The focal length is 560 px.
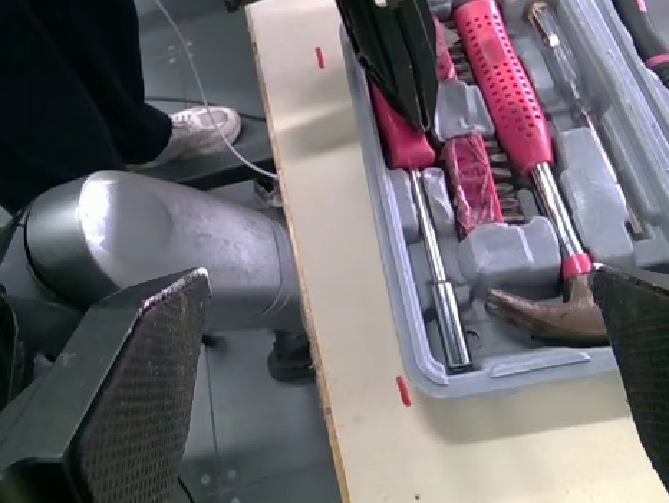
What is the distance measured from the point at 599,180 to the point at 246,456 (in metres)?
0.82

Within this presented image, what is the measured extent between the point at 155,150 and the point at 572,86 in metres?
0.97

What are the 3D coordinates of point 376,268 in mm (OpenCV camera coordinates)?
(19, 7, 241)

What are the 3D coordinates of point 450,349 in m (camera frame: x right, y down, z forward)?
(0.044, 0.036, 0.209)

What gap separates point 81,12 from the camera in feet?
2.67

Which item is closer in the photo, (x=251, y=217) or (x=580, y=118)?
(x=580, y=118)

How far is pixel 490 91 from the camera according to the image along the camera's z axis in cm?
24.7

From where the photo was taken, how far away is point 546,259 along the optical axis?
21.2 cm

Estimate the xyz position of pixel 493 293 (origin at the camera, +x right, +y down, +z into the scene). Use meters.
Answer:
(0.060, 0.015, 0.208)

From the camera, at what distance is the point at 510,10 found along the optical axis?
271mm

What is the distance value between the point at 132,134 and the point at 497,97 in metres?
0.90

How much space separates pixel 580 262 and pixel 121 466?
0.601ft

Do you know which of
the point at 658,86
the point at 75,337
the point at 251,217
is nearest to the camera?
the point at 75,337

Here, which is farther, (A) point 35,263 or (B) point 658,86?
(A) point 35,263

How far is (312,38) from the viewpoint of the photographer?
0.31 meters

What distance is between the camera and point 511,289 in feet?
0.70

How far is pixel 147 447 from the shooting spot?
7.5 cm

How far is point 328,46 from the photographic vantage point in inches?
11.96

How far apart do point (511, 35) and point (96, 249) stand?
0.817ft

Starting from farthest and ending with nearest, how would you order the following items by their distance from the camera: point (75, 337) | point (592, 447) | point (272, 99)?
point (272, 99) → point (592, 447) → point (75, 337)

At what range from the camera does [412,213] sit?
0.757 ft

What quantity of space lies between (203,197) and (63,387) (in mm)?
357

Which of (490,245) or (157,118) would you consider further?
(157,118)
